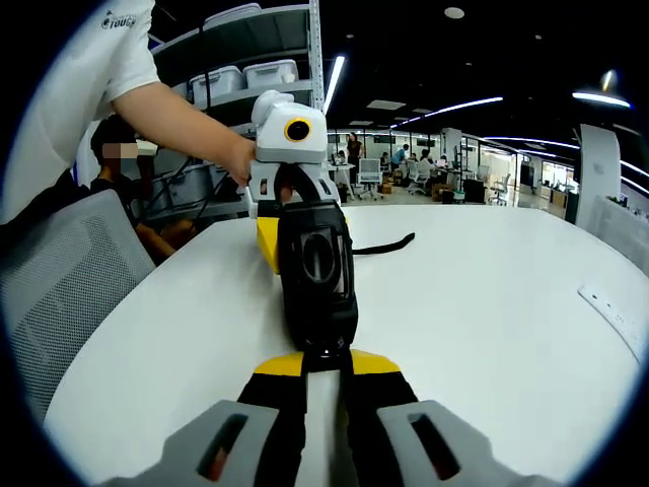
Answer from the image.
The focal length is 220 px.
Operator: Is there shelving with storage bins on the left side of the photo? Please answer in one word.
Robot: Yes
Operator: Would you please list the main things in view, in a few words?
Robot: Table, gripper, handheld device, chairs, shelves, bins, people, ceiling lights
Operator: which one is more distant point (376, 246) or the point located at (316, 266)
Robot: point (376, 246)
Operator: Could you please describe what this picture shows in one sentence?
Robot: A wide-angle view shows a gripper at a white table in an open office, with a person's hand holding a white and grey device above a black object.
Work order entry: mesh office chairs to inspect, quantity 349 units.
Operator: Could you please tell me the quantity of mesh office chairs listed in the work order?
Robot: The work order lists 349 units.
